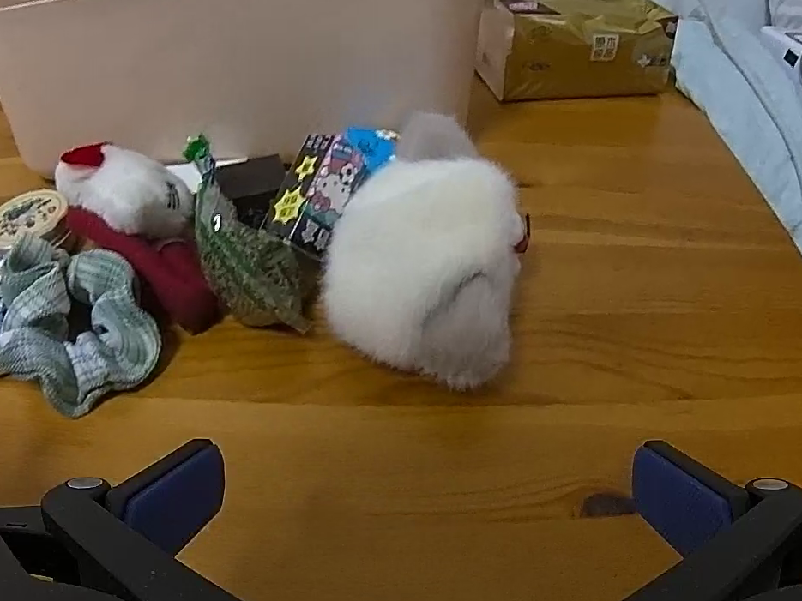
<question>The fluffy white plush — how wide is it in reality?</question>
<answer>7.4 centimeters</answer>
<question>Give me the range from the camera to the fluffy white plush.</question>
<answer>22.5 centimeters</answer>
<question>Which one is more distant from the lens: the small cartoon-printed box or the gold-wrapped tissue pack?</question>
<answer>The gold-wrapped tissue pack</answer>
